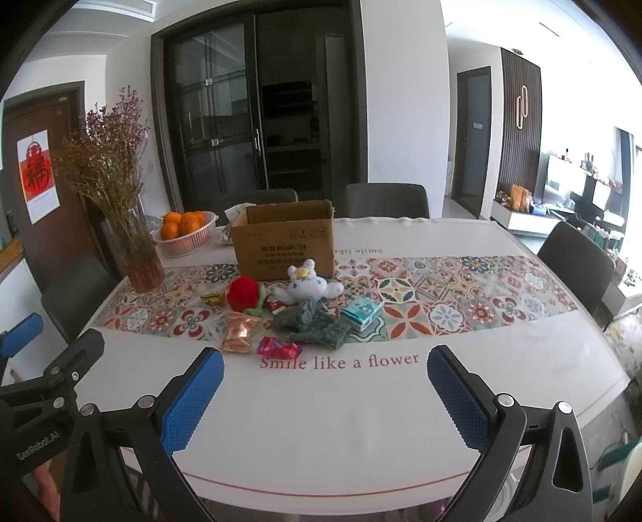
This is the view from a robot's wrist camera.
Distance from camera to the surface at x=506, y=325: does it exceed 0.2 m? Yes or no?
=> yes
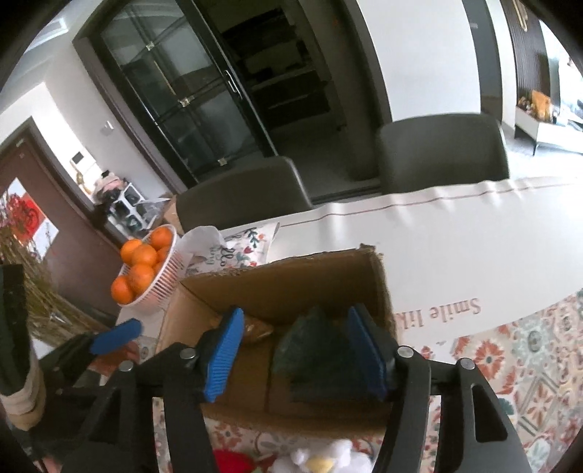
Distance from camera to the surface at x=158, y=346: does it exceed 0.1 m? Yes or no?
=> yes
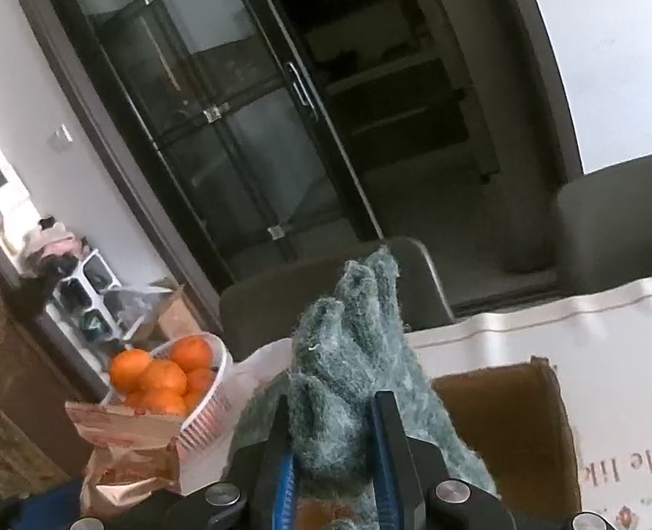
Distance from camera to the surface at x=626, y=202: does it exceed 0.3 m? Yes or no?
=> yes
